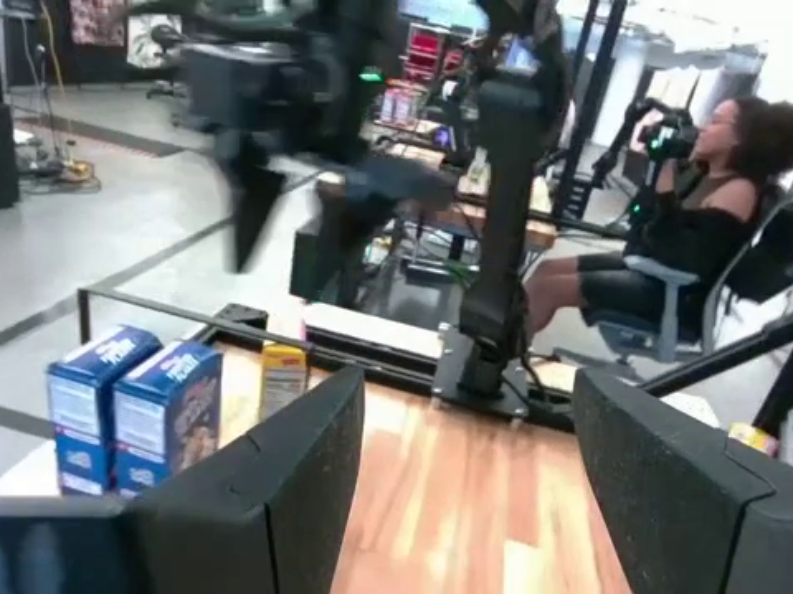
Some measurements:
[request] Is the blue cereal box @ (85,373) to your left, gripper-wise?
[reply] Yes.
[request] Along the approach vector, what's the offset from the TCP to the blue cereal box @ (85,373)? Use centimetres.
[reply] About 22.5 centimetres, forward only.
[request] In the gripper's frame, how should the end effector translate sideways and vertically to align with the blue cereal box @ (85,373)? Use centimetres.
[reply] Shift 24.5 centimetres to the left and 11.5 centimetres down.
